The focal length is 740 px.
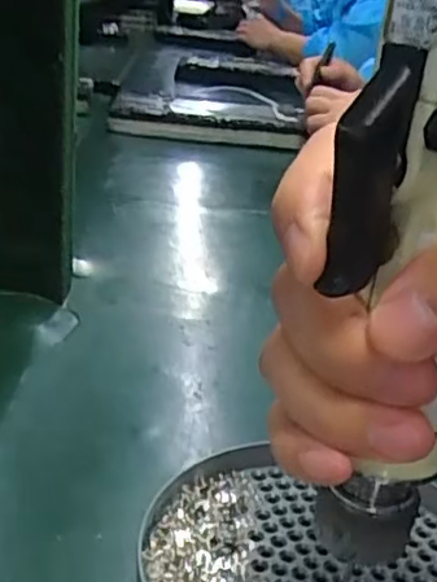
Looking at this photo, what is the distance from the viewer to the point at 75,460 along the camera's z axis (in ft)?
0.95

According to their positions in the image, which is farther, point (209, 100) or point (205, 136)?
point (209, 100)

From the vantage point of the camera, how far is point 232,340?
39.7 cm

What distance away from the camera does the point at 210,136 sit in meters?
0.86

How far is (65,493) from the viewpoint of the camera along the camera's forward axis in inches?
10.66

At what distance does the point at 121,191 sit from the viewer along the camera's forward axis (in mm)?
641

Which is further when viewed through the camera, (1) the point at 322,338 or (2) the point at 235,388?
(2) the point at 235,388

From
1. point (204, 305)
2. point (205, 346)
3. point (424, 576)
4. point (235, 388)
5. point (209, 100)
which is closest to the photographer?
point (424, 576)

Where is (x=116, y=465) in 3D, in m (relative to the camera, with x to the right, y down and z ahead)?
(-0.040, 0.069, 0.290)

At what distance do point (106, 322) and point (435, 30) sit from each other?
0.941ft

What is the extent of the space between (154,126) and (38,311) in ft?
1.62

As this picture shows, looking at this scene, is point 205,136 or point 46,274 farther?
point 205,136

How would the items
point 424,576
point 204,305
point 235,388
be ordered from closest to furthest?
point 424,576 < point 235,388 < point 204,305

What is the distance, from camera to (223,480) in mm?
268

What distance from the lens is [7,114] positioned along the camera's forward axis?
2.000 ft

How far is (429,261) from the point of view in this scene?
15.4 centimetres

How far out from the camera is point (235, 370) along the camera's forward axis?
1.205ft

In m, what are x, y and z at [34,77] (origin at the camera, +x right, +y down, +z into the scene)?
(-0.144, -0.167, 0.586)

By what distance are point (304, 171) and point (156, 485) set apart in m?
0.16

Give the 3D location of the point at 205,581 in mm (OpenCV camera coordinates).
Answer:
(-4, 88, 222)

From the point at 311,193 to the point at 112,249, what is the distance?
0.36m

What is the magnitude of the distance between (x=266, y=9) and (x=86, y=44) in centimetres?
50.6
